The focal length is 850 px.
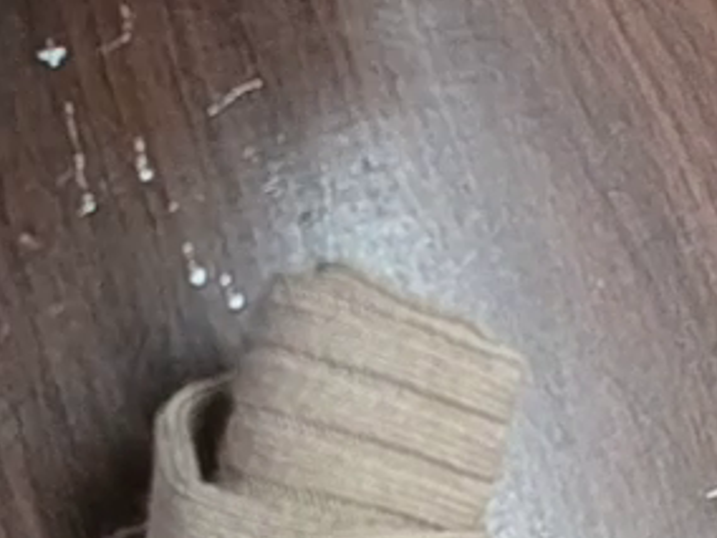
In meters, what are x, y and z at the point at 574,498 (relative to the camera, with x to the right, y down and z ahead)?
(0.033, 0.034, 0.122)

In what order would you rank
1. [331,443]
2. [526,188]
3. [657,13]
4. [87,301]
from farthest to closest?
[657,13] > [526,188] > [87,301] > [331,443]

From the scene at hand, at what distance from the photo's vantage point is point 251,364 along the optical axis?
0.087m

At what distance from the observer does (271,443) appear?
0.082 meters

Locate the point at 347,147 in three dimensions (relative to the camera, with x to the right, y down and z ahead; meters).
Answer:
(-0.002, -0.018, 0.127)

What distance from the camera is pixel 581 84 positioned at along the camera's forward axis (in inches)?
5.70

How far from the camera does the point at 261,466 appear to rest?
3.23 inches

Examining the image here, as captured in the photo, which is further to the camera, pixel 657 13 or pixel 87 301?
pixel 657 13

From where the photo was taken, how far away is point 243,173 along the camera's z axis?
0.396ft

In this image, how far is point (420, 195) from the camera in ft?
0.421

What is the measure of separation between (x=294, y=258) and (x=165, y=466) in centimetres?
4.4

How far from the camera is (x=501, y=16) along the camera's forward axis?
0.470ft

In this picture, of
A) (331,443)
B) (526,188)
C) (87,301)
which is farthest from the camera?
(526,188)

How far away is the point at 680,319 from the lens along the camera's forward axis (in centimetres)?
13.7

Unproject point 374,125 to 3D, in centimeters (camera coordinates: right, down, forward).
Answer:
(0.3, -2.2, 12.9)

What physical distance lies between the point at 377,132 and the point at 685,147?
0.060 m

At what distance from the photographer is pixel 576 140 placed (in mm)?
141

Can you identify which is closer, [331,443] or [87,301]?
[331,443]

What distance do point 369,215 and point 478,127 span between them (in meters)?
0.025

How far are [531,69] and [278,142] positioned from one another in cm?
4.8

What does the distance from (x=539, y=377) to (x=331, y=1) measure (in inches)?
2.65

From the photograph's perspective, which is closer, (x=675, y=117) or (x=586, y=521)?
(x=586, y=521)

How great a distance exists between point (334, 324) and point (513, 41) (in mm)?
78
